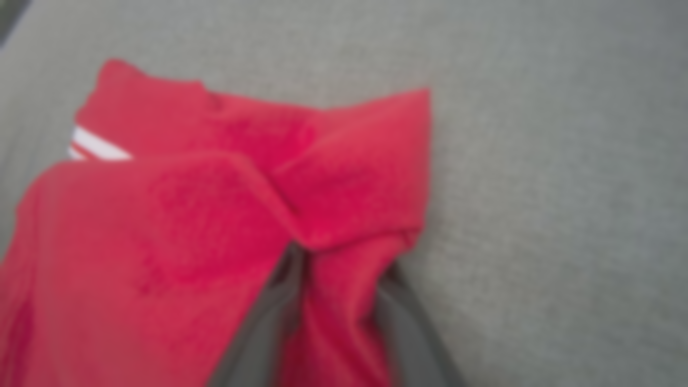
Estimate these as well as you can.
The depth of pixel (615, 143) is 9 centimeters.
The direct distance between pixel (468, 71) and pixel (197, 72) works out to 14 centimeters.
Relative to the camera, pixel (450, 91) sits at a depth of 11 centimeters.
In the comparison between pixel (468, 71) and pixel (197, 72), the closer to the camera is pixel (468, 71).
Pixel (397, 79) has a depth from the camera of 12 centimeters.
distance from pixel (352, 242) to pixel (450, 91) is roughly 7 centimeters
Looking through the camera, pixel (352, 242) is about 9 centimeters away.
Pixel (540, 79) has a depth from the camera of 10 centimeters.
